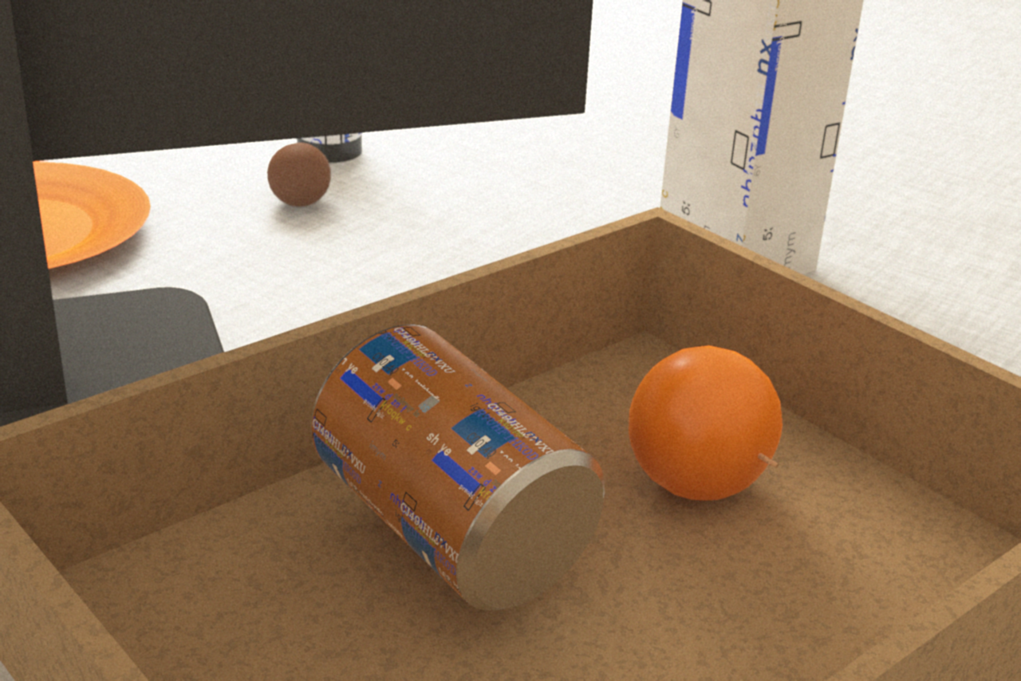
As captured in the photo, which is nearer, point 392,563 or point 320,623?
point 320,623

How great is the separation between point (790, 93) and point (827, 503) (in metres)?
0.258

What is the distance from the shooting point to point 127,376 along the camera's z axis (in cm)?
68.1

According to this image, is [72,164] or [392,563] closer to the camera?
[392,563]

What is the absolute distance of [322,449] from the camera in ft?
1.817

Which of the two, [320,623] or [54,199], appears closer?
[320,623]

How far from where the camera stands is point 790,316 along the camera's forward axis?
0.674 meters

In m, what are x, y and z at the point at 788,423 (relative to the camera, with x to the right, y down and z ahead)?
(0.143, 0.043, 0.683)

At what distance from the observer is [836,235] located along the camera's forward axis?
89.5 centimetres

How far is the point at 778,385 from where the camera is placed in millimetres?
695

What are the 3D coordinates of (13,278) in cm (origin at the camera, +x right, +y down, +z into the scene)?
(-23.1, -2.9, 61.7)

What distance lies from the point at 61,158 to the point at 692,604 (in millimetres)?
355

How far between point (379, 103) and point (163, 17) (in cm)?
11.3

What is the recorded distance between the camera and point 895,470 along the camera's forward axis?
650mm

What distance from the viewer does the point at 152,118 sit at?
0.630 m

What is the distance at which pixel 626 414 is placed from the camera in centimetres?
68.4

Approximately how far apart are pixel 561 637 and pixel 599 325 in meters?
0.235
